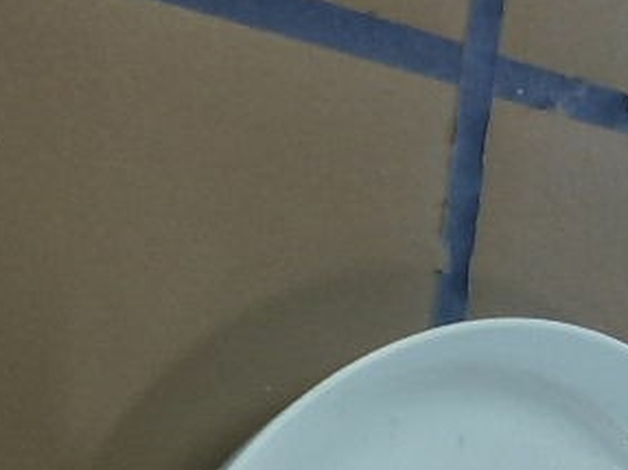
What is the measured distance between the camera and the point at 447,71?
239mm

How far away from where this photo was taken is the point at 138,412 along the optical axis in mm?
194

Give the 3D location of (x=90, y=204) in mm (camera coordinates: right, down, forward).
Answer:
(-43, -6, 192)

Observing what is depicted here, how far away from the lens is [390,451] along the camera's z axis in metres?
0.219

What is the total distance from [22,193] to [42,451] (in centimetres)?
4.9

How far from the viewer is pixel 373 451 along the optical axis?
0.216 metres

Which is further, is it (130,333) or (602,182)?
(602,182)

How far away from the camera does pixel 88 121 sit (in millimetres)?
193

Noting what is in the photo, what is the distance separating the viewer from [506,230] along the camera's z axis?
24.5 centimetres

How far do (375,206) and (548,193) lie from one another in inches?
1.95

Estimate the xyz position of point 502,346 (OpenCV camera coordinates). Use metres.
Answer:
(0.040, 0.024, 0.222)

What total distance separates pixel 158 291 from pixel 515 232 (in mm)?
92

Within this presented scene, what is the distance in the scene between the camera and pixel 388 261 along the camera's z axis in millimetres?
227

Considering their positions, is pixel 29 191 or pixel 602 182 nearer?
pixel 29 191

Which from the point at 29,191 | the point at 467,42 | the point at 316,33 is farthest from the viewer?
the point at 467,42

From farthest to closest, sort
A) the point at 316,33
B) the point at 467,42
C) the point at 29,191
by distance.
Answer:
the point at 467,42
the point at 316,33
the point at 29,191

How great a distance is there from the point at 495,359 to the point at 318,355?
0.128 ft

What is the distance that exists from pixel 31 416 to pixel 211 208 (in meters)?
0.055

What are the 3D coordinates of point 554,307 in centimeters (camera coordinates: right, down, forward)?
(5.7, 1.8, 25.2)

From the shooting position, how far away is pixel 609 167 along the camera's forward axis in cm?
26.3

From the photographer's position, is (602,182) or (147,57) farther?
(602,182)

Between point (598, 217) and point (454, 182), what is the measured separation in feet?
0.146

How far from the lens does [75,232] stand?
190mm
